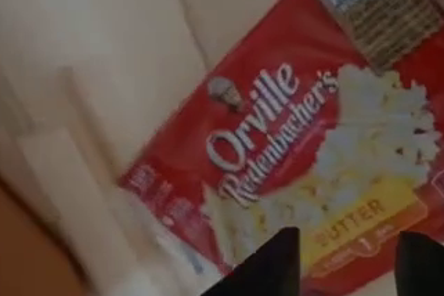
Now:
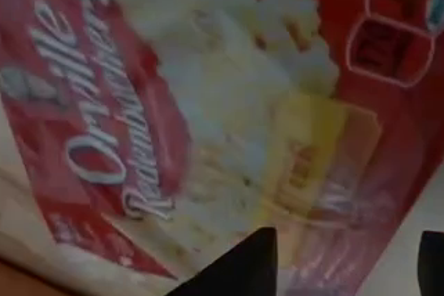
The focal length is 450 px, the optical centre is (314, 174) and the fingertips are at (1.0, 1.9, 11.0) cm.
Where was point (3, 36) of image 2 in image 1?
[240, 65]
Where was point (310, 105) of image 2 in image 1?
[400, 188]
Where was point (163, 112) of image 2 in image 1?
[304, 149]
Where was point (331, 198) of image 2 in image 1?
[369, 239]
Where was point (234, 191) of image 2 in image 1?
[309, 209]
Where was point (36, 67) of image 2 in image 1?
[243, 86]
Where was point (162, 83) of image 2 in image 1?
[321, 137]
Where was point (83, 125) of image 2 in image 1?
[237, 127]
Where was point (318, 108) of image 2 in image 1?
[403, 191]
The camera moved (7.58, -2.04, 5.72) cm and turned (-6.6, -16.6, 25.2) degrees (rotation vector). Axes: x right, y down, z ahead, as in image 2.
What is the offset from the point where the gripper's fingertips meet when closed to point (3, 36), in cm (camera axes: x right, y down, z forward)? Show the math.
In image 1: (240, 65)
Lens distortion: small
With the camera's turn undone = (240, 65) rotated by (6.6, 16.6, -25.2) degrees = (316, 27)
Shift in x = 316 - 3 = 313 px
Pixels from centre = 316 - 314 = 2 px
Depth = (focal length * move right - pixels from centre * move ahead) / shift = (450 * 7.58 - 2 * 5.72) / 313 = (3411 - 11.44) / 313 = 3399.56 / 313 = 10.9 cm
Right of the camera ~ -7.7 cm
Down from the camera ~ -3.4 cm
Offset = (right, down, depth) - fingertips = (-7.7, -3.4, 10.9) - (1.0, 1.9, 11.0) = (-8.7, -5.3, -0.1) cm
Would closing now pinch that exact spot? no
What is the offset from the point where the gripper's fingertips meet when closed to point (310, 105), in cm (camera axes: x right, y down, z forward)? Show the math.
In image 1: (400, 188)
Lens distortion: small
With the camera's turn undone = (400, 188) rotated by (6.6, 16.6, -25.2) degrees = (530, 63)
Shift in x = 530 - 310 = 220 px
Pixels from centre = 530 - 314 = 216 px
Depth = (focal length * move right - pixels from centre * move ahead) / shift = (450 * 7.58 - 216 * 5.72) / 220 = (3411 - 1235.52) / 220 = 2175.48 / 220 = 9.9 cm
Right of the camera = (x - centre x) * depth / focal length = (310 - 314) * 9.9 / 450 = -0.1 cm
Down from the camera = (y - centre y) * depth / focal length = (105 - 174) * 9.9 / 450 = -1.5 cm
Offset = (right, down, depth) - fingertips = (-0.1, -1.5, 9.9) - (1.0, 1.9, 11.0) = (-1.1, -3.4, -1.1) cm
Would closing now pinch that exact spot? no
